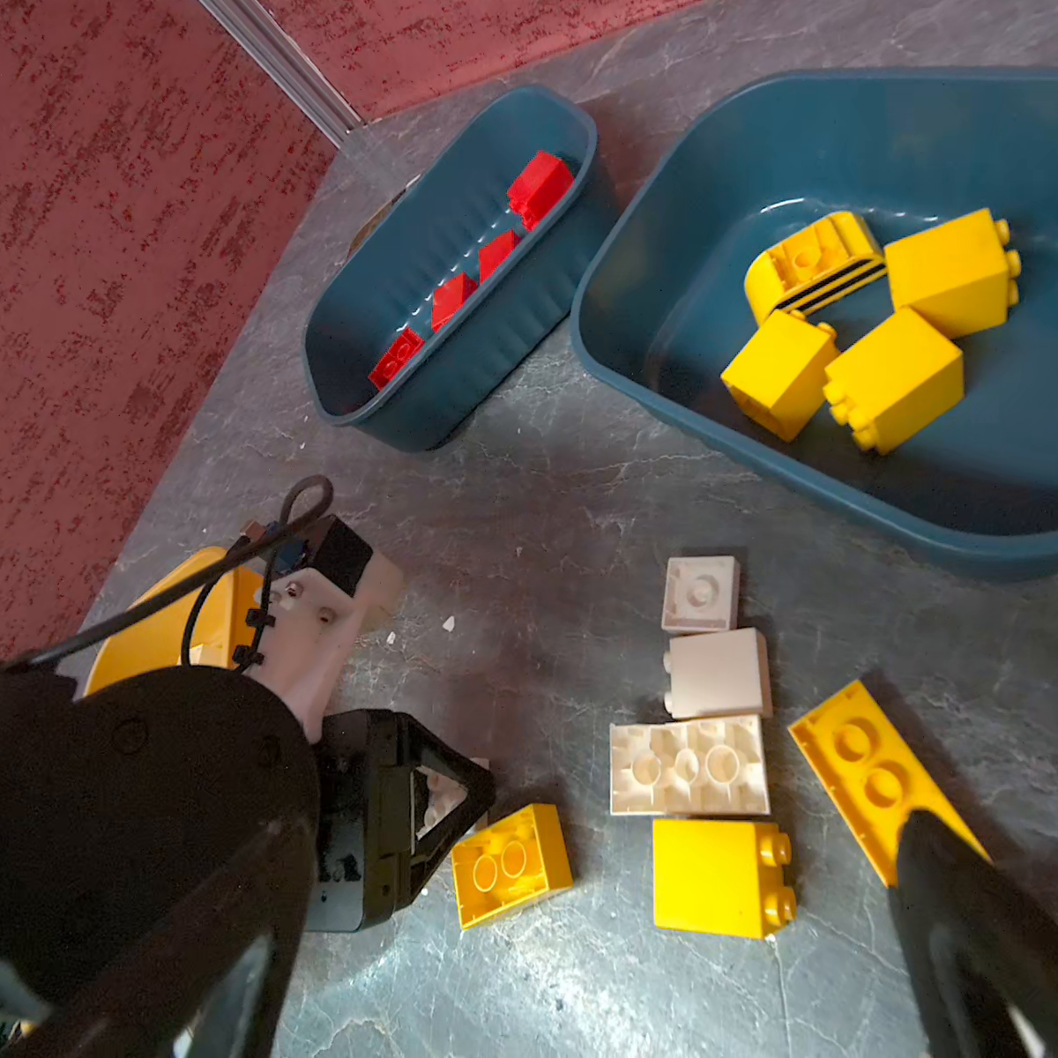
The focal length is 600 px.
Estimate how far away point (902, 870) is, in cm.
9.0
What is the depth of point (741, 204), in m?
0.330
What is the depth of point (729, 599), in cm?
25.5
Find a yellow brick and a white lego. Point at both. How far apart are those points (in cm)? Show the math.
Yellow brick: at (953, 270), depth ~ 23.5 cm
White lego: at (683, 769), depth ~ 23.2 cm
Difference across the image ~ 21.3 cm
Depth difference = 23.5 - 23.2 = 0.3 cm
Distance = sqrt(difference across the image**2 + depth difference**2) = sqrt(21.3**2 + 0.3**2) = 21.3 cm
